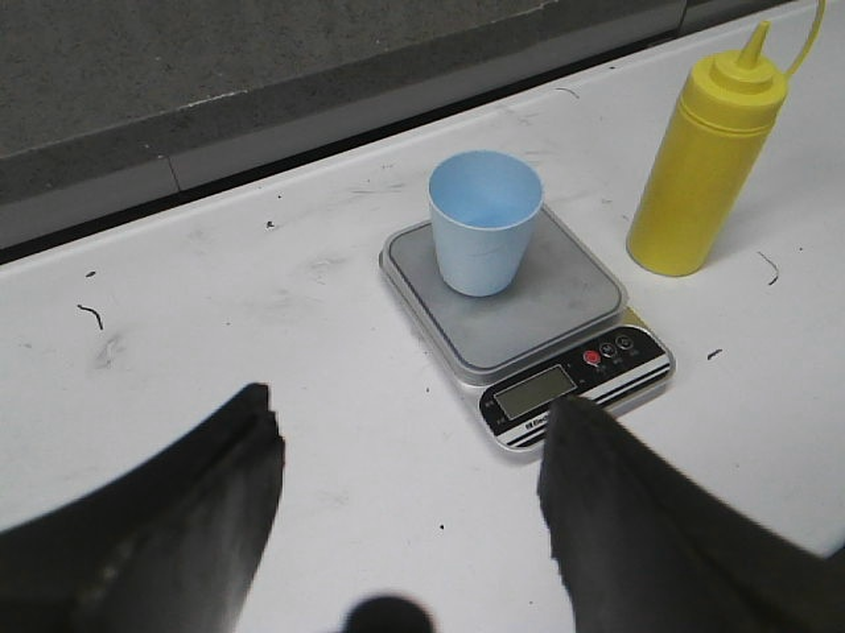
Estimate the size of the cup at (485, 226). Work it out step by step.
True size: about 10.0 cm
Opposite edges: (485, 150), (485, 296)
Size in pixels = 296 - 150 = 146 px
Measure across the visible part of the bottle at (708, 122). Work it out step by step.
True size: about 6.1 cm
Opposite edges: (676, 107), (761, 147)
Size in pixels = sqrt((761 - 676)^2 + (147 - 107)^2) = 94 px
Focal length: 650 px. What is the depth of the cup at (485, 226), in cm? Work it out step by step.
Depth = focal length * true size / size in pixels = 650 * 10.0 / 146 = 44.5 cm
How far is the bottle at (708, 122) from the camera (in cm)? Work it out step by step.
Depth = focal length * true size / size in pixels = 650 * 6.1 / 94 = 42.2 cm
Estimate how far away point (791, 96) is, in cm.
68.7
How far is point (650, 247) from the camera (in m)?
0.518
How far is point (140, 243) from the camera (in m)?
0.549
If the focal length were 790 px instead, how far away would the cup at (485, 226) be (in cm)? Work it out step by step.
Depth = focal length * true size / size in pixels = 790 * 10.0 / 146 = 54.1 cm
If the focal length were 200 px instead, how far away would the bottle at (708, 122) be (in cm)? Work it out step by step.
Depth = focal length * true size / size in pixels = 200 * 6.1 / 94 = 13.0 cm
